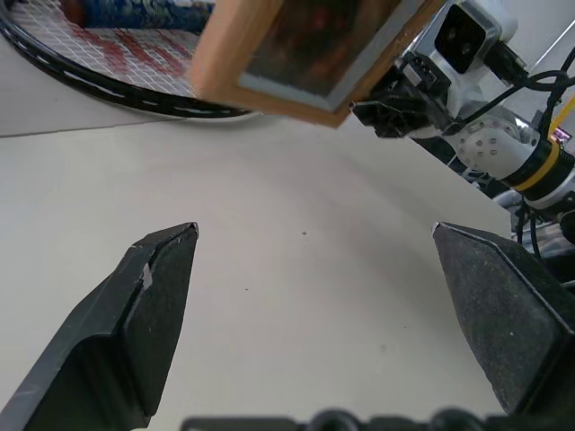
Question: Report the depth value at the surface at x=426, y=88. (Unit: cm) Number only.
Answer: 27.6

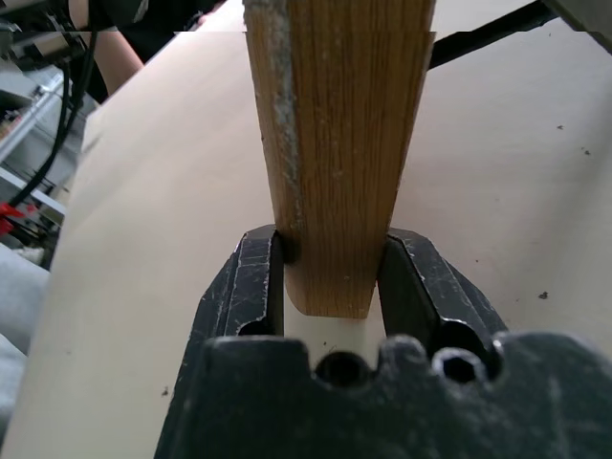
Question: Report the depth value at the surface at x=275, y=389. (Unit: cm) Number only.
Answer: 5.6

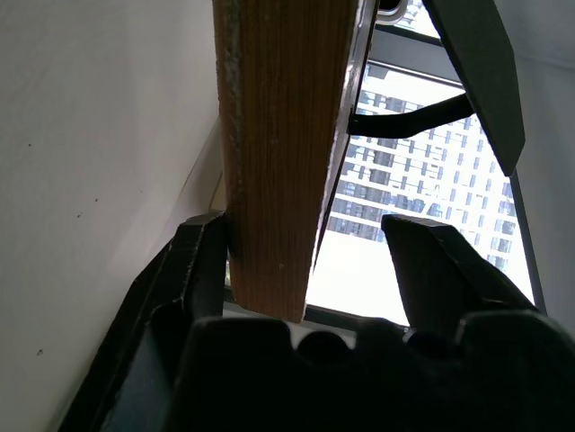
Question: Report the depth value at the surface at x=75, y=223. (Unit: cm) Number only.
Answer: 17.2

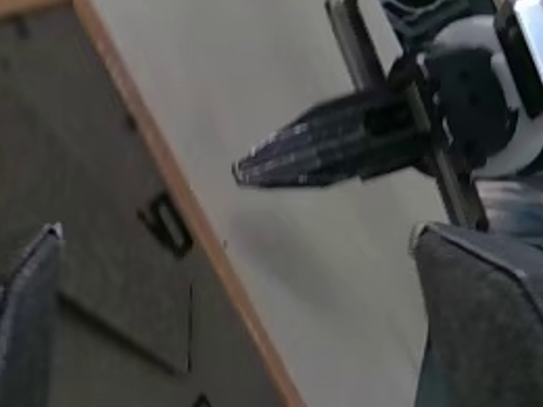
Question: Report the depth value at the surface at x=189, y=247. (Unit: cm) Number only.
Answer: 27.2

